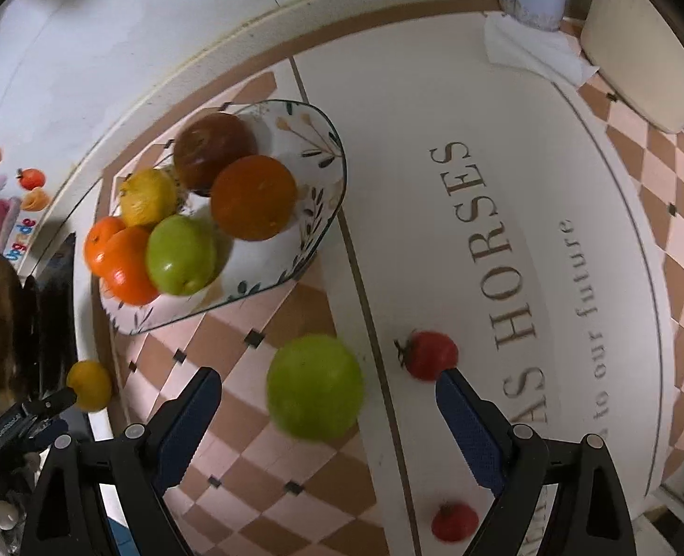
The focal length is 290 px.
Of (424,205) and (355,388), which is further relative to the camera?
(424,205)

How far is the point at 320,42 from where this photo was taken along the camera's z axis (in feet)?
0.76

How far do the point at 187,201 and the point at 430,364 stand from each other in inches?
9.35

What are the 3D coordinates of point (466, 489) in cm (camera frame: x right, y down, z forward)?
(8.7, 14.1, 14.4)

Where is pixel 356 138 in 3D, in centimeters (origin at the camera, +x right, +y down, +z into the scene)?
(1.2, -10.6, 20.2)

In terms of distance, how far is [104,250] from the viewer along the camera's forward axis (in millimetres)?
174

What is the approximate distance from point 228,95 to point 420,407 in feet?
1.12

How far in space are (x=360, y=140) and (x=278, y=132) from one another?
0.07 m

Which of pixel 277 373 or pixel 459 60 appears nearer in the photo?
pixel 277 373

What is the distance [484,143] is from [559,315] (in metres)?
0.13

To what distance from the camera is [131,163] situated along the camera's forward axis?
29.1 centimetres

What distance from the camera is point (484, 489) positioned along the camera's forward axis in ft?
0.46

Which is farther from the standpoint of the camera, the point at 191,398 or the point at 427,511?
the point at 427,511

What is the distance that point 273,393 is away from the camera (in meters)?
0.14

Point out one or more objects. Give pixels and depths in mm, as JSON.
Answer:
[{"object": "fruit bowl", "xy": [315, 234], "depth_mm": 171}, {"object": "green apple", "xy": [314, 385], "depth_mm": 134}]

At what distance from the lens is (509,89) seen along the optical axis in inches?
6.86

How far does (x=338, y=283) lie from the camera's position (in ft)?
0.62

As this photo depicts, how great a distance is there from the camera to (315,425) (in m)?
0.13
